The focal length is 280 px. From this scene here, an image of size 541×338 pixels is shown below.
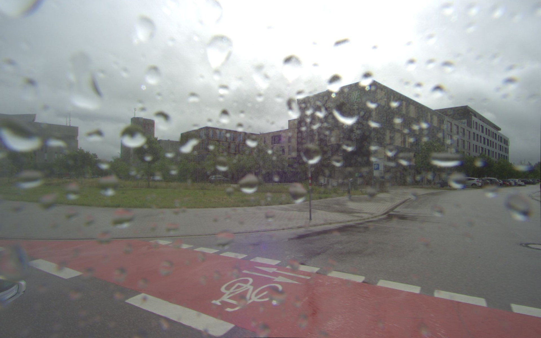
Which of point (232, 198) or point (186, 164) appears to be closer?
point (232, 198)

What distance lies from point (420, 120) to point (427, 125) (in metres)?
3.91

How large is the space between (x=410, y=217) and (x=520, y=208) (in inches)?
318

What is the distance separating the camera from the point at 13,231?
7252mm

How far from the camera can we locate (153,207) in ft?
39.0

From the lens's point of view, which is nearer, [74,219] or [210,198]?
[74,219]

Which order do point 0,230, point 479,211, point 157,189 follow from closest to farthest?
point 0,230, point 479,211, point 157,189

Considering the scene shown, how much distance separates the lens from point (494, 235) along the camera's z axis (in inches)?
275

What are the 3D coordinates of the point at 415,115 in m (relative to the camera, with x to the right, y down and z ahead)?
(29.15, -11.38, 55.66)

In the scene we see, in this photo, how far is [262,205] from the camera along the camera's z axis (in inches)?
523

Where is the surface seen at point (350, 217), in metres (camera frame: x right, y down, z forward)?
(2.88, 1.49, 9.96)

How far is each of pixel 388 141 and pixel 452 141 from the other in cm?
3560

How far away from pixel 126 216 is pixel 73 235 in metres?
2.76

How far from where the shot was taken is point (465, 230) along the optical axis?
7614mm

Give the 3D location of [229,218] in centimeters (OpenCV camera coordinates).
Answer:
(-139, 144, 924)

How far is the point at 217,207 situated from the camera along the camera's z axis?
1216cm

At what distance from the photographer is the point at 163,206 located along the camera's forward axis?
11.9 meters

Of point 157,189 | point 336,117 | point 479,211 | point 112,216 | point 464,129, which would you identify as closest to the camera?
point 112,216

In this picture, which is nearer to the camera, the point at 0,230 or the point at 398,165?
the point at 0,230

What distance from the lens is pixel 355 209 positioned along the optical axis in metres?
12.8

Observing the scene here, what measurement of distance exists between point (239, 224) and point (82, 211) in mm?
6332

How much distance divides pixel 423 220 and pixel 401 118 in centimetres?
4639

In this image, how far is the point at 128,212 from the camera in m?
10.2
